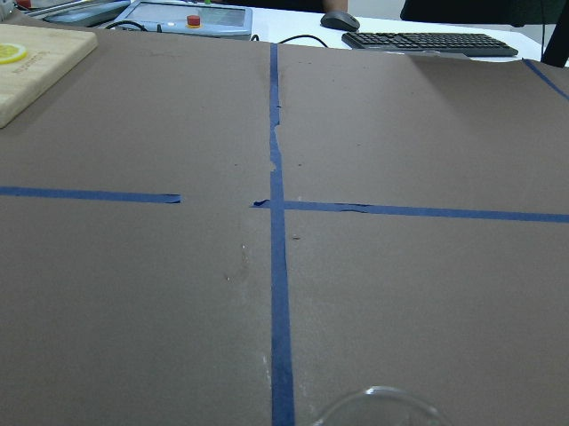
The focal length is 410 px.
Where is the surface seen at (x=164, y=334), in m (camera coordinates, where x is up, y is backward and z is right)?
(-0.064, -0.213, -0.063)

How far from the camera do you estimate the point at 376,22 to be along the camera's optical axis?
119.6 cm

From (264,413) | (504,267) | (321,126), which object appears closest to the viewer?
(264,413)

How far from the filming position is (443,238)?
0.297 metres

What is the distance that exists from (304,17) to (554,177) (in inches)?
38.10

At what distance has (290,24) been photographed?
109.8cm

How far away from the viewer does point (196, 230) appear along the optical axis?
279mm

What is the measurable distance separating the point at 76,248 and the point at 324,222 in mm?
164

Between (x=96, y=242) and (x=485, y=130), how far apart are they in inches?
15.97

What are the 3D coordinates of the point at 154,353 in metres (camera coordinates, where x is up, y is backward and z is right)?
(-0.071, -0.204, -0.065)

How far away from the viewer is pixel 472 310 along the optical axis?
0.810 feet

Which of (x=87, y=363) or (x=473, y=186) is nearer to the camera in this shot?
(x=87, y=363)

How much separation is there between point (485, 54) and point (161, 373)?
1108mm

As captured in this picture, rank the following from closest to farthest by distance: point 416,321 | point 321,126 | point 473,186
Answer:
point 416,321, point 473,186, point 321,126

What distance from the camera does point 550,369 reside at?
0.219 meters

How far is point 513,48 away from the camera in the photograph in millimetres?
1067

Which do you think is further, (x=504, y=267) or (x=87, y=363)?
(x=504, y=267)

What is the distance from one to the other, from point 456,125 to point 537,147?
8.4 cm

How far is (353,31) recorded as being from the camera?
1107mm

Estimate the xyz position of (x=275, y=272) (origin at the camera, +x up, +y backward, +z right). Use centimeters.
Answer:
(-3.8, -25.5, -0.6)

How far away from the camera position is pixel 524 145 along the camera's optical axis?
0.431m

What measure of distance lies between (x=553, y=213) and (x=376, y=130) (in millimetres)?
177

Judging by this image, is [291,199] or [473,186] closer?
[291,199]
